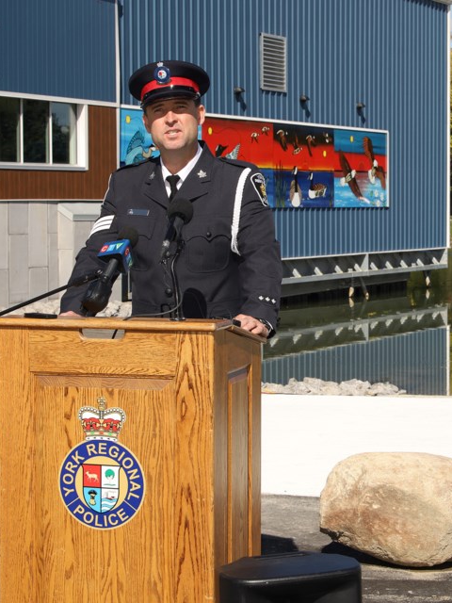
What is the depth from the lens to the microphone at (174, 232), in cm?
357.8
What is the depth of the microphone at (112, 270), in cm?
334.8
